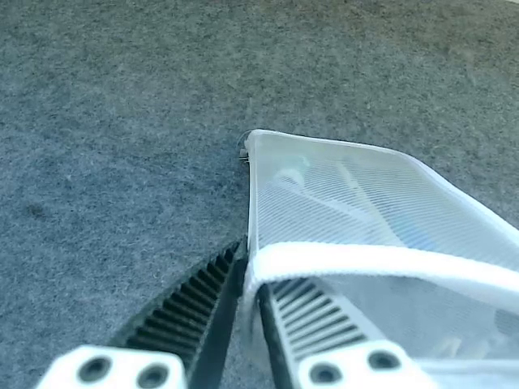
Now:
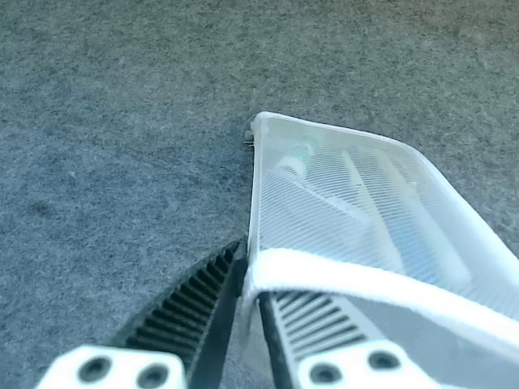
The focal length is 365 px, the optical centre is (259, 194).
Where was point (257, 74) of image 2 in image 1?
[253, 83]
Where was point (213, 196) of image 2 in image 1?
[208, 202]
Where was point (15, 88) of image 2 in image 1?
[14, 92]
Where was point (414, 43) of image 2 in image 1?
[406, 58]
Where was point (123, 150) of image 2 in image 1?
[120, 155]
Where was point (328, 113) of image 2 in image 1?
[322, 124]
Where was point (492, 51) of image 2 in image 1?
[481, 68]
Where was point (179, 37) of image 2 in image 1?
[178, 46]
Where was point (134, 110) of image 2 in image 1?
[131, 116]
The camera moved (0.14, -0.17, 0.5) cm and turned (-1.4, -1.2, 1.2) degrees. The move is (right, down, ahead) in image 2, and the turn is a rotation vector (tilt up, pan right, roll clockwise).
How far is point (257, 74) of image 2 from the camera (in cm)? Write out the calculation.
In image 1: (253, 83)
Lens distortion: small
Without the rotation = (253, 83) rotated by (1.4, 1.2, -1.2) degrees = (258, 73)
Shift in x = 258 − 257 = 1 px, too small to triangulate
Depth ≈ 31.4 cm
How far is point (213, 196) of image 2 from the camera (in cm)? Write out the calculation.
In image 1: (208, 202)
Lens distortion: small
Without the rotation = (208, 202) rotated by (1.4, 1.2, -1.2) degrees = (216, 194)
Shift in x = 216 − 213 = 3 px, too small to triangulate
Depth ≈ 27.0 cm
